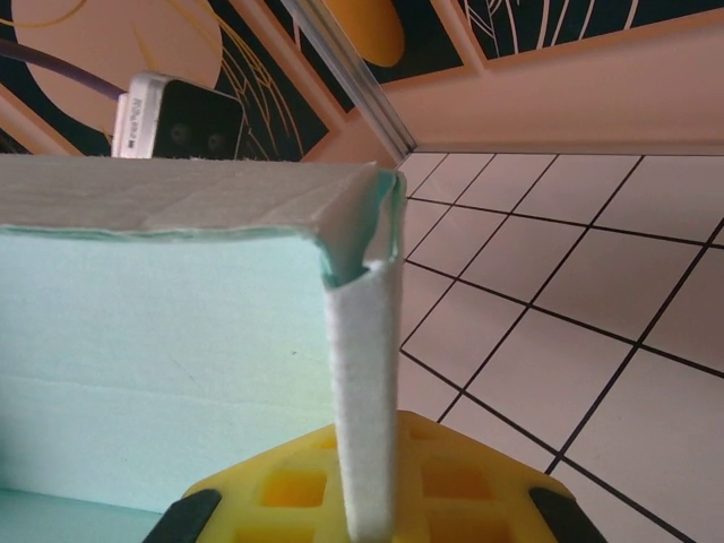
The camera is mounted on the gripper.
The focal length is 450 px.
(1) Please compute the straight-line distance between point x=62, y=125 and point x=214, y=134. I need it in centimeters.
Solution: Somewhere around 54.4cm.
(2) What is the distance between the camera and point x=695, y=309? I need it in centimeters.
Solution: 31.6cm, roughly.
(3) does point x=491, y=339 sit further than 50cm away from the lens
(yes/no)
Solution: no
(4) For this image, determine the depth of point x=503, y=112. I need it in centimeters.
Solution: Approximately 59.4cm.
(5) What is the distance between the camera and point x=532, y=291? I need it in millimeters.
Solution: It's 418mm away.
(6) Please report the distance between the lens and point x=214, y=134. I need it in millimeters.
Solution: Its depth is about 199mm.
